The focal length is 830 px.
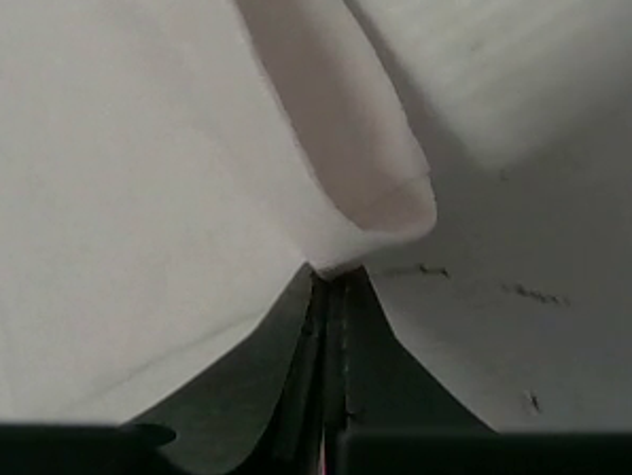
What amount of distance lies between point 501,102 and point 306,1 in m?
0.035

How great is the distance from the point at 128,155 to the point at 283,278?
38 mm

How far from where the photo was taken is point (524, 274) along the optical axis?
14.4cm

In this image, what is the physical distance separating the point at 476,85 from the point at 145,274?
8.3 cm

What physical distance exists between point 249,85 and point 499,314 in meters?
0.062

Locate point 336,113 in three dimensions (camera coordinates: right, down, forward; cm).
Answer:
(0.3, -2.1, 13.8)

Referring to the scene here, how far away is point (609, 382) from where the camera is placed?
151mm

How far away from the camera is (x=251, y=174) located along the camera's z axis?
5.95 inches

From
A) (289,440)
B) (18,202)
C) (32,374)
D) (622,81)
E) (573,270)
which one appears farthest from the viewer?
(32,374)

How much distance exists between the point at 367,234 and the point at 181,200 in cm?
3.8

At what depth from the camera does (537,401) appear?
159 mm

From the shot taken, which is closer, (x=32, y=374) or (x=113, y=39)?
(x=113, y=39)

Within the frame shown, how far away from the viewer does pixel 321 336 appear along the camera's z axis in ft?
0.351

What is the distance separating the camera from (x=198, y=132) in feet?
0.494

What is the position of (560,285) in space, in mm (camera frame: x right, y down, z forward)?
(43, 8, 143)

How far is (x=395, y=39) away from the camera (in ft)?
0.424

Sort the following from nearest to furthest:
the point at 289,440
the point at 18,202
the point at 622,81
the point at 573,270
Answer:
1. the point at 289,440
2. the point at 622,81
3. the point at 573,270
4. the point at 18,202

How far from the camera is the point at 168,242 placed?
0.167m

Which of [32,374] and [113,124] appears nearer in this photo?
[113,124]

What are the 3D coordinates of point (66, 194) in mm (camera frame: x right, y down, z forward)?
(-51, -9, 170)

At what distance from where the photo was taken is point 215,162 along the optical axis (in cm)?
15.3

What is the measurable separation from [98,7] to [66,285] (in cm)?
6.7

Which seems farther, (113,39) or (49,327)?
(49,327)
